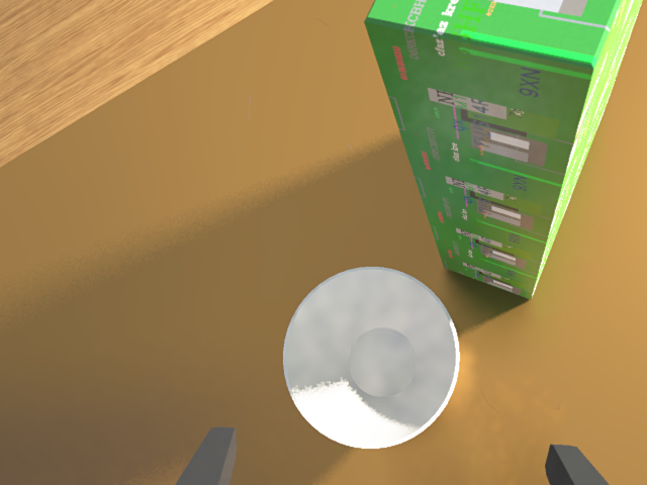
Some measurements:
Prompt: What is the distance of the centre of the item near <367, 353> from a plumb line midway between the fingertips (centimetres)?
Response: 4.9cm.

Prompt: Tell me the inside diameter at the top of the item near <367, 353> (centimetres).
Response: 8.2cm.

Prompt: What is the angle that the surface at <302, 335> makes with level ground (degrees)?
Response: 62 deg.

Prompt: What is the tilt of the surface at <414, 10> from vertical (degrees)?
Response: 90 deg.

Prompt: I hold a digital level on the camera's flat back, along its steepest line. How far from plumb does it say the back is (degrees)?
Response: 66 deg.

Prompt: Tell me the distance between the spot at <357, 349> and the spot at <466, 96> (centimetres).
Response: 19.8cm.

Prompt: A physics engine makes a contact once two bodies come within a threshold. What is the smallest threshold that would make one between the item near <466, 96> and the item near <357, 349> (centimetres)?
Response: 1.9cm.

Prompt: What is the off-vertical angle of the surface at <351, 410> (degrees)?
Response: 33 deg.

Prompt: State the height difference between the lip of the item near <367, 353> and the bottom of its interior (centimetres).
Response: 3.8cm.

